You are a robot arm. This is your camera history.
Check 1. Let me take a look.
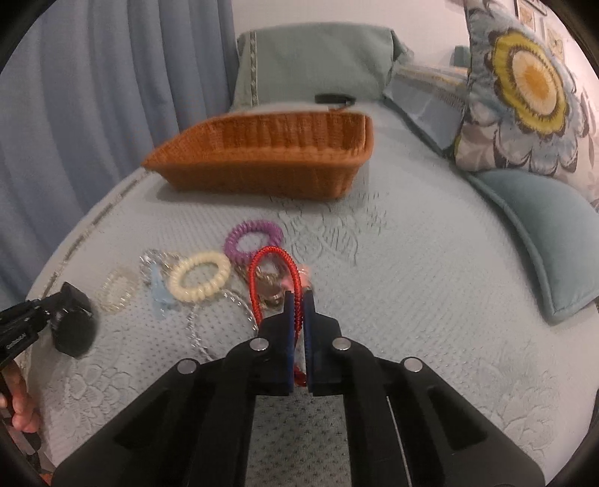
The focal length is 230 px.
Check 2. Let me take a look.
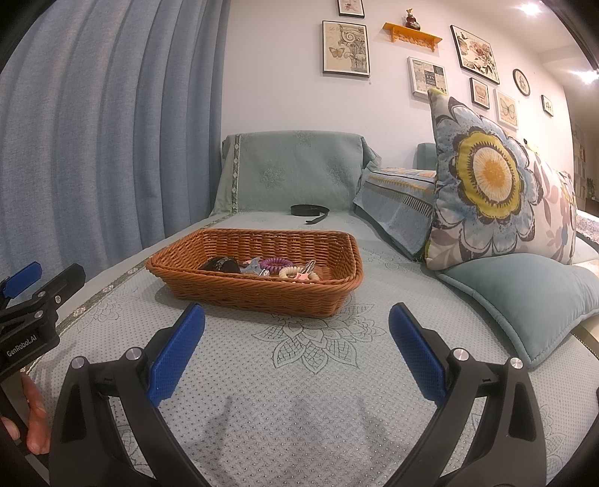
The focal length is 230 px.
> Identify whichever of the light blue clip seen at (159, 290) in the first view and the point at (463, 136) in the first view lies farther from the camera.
The point at (463, 136) in the first view.
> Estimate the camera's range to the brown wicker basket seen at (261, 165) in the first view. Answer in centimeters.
About 19.8 cm.
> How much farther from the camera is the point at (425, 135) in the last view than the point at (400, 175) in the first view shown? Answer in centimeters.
94.9 cm.
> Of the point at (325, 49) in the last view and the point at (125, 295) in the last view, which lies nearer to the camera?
The point at (125, 295) in the last view.
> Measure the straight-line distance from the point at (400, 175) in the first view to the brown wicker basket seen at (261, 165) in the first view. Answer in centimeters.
About 20.4 cm.
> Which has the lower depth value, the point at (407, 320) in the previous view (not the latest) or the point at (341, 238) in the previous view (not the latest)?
The point at (407, 320) in the previous view (not the latest).
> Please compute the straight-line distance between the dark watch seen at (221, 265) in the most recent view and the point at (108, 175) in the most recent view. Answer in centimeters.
About 58.2 cm.
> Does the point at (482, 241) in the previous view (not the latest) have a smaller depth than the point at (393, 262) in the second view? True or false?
True.
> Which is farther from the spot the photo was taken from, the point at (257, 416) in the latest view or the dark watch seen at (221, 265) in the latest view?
The dark watch seen at (221, 265) in the latest view.
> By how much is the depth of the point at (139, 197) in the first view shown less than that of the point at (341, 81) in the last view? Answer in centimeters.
86.4 cm.
